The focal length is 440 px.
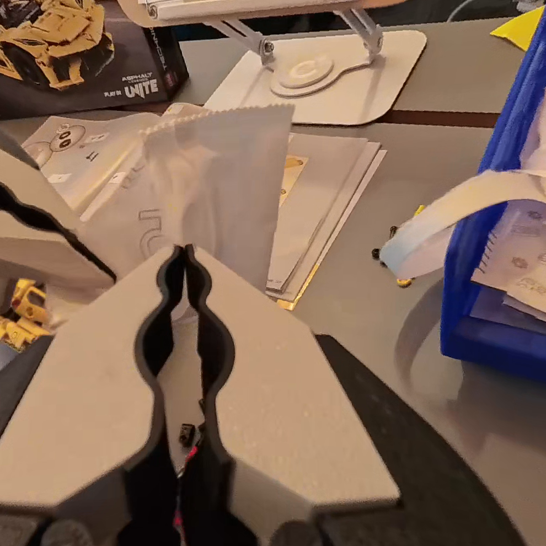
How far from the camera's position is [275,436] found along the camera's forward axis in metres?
0.07

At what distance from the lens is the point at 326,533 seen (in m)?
0.06

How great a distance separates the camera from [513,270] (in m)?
0.27

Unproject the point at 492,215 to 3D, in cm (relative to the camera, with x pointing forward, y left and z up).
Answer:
(28.9, -12.1, 3.1)

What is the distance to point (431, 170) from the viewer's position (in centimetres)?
41.8

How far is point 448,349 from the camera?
10.88 inches

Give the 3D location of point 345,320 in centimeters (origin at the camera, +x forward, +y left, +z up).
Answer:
(34.0, -4.8, -3.6)

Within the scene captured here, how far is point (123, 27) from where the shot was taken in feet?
1.75

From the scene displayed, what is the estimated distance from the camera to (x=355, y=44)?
1.853 ft

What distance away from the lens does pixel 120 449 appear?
0.07m

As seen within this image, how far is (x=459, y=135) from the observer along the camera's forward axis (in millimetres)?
438
